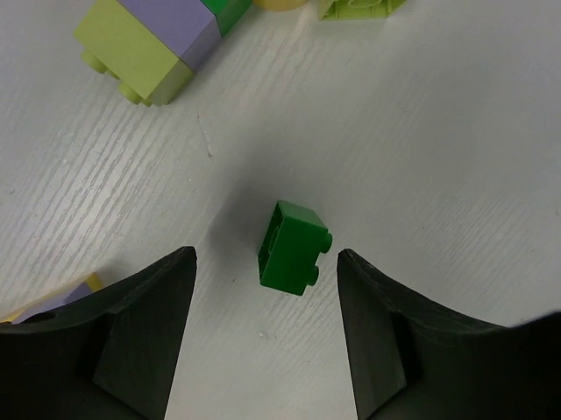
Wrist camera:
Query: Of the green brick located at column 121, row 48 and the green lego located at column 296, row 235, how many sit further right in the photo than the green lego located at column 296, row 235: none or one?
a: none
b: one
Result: a
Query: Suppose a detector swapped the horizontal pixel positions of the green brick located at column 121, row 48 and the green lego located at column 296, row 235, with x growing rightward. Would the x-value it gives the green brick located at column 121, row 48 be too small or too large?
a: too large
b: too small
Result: a
